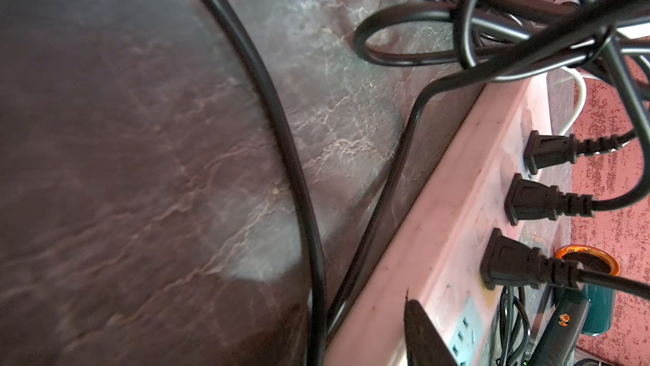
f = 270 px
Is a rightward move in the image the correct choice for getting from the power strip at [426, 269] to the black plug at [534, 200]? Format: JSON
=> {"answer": "yes"}
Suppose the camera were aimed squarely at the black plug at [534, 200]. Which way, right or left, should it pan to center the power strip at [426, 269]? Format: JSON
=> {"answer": "left"}
